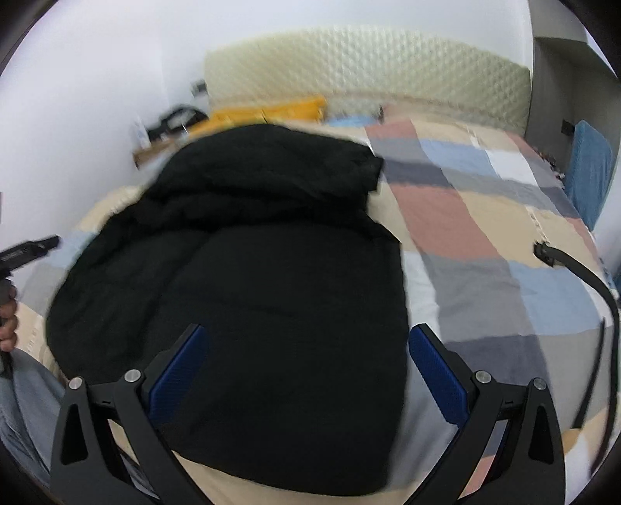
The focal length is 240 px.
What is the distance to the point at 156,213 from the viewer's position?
35.6cm

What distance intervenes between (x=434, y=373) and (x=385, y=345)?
0.13m

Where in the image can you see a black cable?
(586, 274)

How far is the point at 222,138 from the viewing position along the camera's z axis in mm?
352

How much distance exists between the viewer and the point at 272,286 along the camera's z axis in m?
0.26

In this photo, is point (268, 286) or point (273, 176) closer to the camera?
point (268, 286)

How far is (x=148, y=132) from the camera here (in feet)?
3.64

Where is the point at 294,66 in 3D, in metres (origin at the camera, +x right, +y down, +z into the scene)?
(-0.067, -0.924, 0.900)

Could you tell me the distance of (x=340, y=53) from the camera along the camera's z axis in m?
0.81

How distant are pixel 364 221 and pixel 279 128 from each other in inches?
8.35

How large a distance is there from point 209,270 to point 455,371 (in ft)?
0.89

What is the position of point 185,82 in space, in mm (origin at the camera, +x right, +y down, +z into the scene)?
(-829, -1167, 1142)

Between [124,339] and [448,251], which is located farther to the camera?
[448,251]

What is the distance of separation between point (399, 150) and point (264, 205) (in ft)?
1.75

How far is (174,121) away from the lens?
3.902 feet

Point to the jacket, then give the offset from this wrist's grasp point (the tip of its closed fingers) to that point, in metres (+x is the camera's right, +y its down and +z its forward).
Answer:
(241, 280), offset (-0.077, -0.008, 0.135)

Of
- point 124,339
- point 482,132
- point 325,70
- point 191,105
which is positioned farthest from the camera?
point 191,105

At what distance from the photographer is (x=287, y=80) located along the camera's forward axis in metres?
0.96

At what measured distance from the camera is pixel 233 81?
3.298 ft
